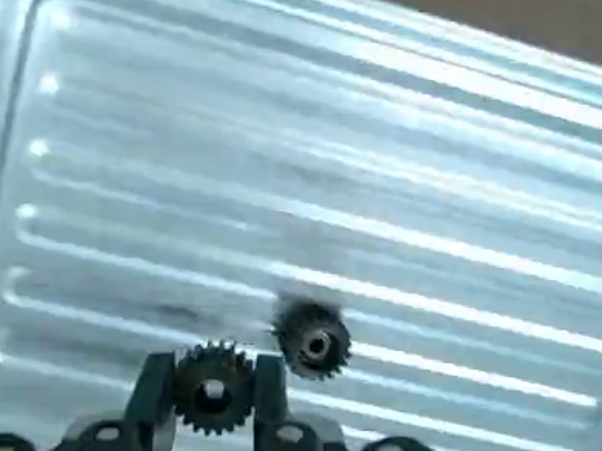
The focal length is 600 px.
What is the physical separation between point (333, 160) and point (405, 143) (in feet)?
0.07

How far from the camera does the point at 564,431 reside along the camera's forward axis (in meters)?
0.22

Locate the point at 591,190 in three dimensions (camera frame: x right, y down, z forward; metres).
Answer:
(0.092, -0.012, 0.198)

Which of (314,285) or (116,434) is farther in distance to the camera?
(314,285)

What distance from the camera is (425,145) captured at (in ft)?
0.61

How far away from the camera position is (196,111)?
0.17 m

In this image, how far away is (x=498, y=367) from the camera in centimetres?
20.7

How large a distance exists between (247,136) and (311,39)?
0.03 metres

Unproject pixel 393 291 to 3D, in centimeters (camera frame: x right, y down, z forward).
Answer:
(2.9, 2.1, 19.5)

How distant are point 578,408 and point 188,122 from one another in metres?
0.16

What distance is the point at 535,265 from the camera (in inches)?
7.92

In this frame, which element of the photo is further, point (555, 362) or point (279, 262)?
point (555, 362)

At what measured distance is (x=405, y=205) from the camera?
0.19 m

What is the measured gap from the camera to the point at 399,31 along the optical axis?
0.17 metres

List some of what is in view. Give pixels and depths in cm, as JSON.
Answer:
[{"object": "small toothed gear", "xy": [208, 394], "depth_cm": 14.5}]

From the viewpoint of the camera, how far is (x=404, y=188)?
188mm

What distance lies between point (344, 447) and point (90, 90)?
0.383 feet

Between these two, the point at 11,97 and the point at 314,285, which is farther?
the point at 314,285
